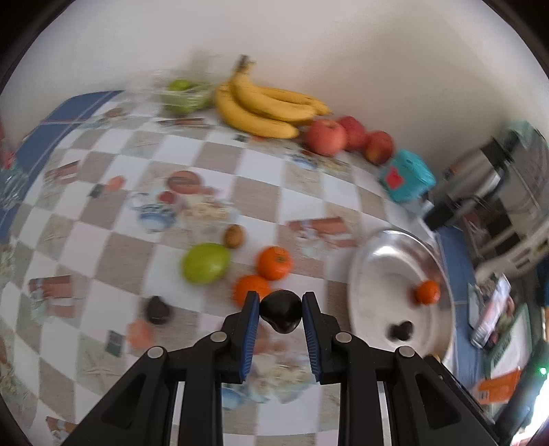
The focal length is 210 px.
Prompt: If the dark fruit at (281,307) and the green fruit at (205,263) swapped places, would the dark fruit at (281,307) end up farther from the camera than it is now?
(a) yes
(b) no
Response: a

Prompt: For which would a laser rangefinder at the camera measure a shorter light flight time: the green fruit at (205,263) or the dark fruit at (281,307)?
(a) the dark fruit
(b) the green fruit
Response: a

